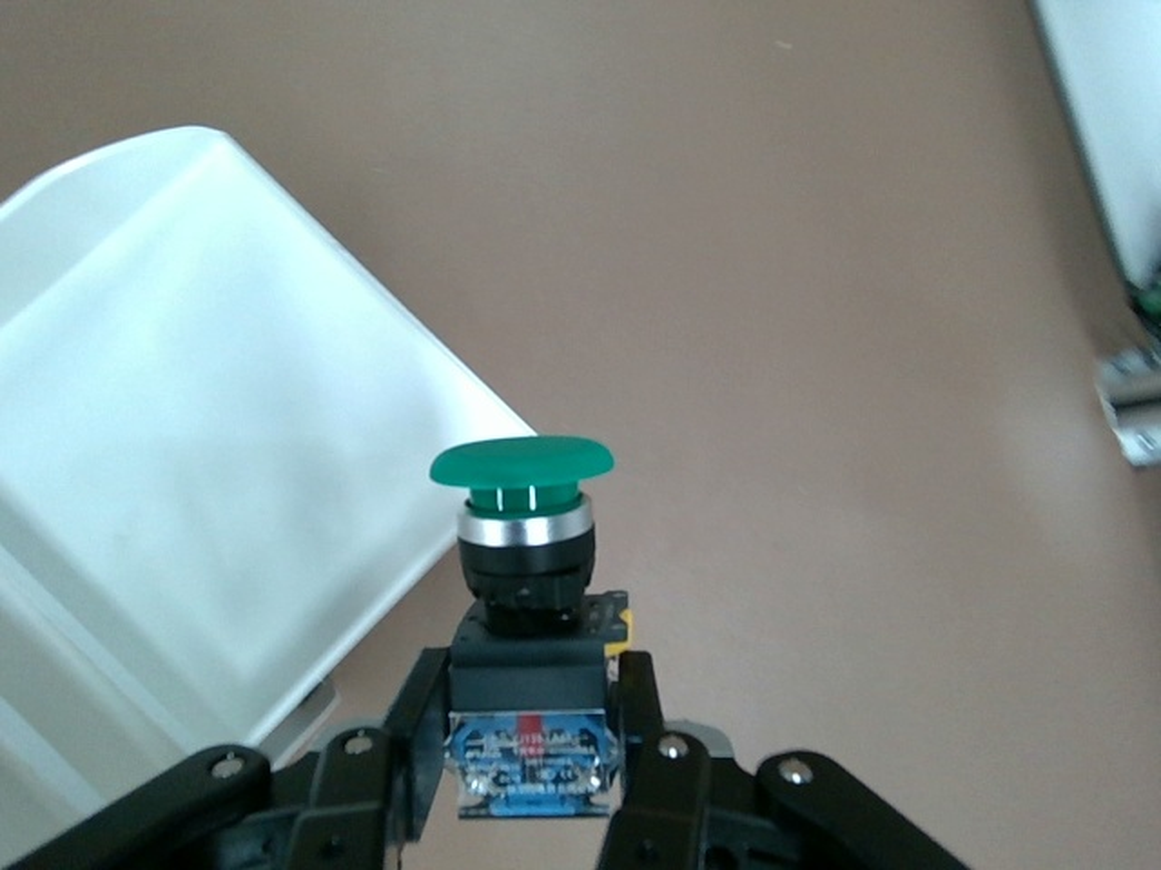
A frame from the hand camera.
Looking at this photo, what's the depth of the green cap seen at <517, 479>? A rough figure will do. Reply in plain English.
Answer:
About 137 mm.
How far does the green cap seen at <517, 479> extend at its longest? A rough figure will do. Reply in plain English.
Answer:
It comes to about 34 mm.
